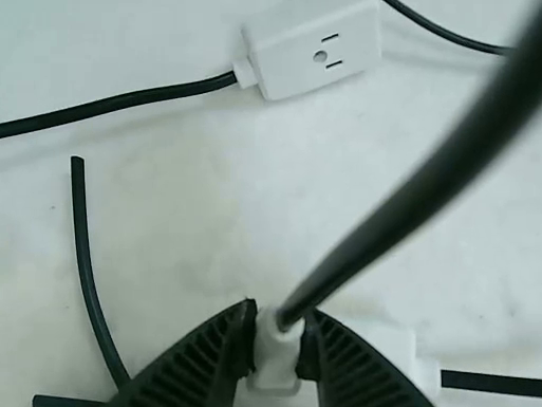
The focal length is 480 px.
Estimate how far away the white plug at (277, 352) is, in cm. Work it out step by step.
Real span ≈ 1.2 cm
Endpoints: (253, 349), (298, 355)
Span in pixels = √((298 - 253)² + (355 - 349)²) = 45 px
Depth = focal length · real span / span in pixels = 480 · 1.2 / 45 = 12.8 cm
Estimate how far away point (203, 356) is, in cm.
10.6
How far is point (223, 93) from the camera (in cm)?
18.5
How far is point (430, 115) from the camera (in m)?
0.175
